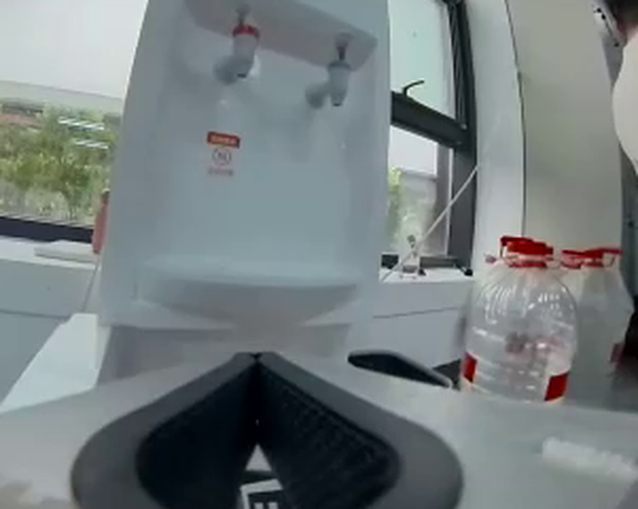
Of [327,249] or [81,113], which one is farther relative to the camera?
[81,113]

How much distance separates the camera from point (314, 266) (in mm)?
357

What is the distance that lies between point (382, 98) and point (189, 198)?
259 mm

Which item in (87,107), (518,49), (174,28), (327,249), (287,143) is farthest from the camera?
(518,49)

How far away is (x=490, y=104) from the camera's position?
1.448 m

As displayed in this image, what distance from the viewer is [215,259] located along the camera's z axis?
29.4cm

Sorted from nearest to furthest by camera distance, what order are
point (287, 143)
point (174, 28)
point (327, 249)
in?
point (174, 28), point (287, 143), point (327, 249)

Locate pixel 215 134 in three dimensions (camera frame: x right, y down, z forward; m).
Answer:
(-0.097, -0.113, 0.277)

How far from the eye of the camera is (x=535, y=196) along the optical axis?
4.413ft

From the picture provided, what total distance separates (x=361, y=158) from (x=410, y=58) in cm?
127.8

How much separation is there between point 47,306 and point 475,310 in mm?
924

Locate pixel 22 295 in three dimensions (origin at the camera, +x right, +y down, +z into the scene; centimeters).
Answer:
(-50.3, 10.0, 41.5)

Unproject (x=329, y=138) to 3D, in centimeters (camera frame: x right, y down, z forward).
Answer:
(1.5, -13.0, 35.0)

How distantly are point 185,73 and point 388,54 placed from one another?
25.9 centimetres

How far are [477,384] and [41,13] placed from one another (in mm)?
1498

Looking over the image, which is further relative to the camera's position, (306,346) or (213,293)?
(306,346)

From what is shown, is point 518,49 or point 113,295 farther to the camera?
point 518,49

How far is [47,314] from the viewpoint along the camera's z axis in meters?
0.446

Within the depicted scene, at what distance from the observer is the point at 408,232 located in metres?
1.493

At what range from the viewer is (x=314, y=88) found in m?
0.327

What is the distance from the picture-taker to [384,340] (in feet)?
2.997

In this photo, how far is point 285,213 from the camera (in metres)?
0.331

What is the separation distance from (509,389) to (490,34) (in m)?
1.633
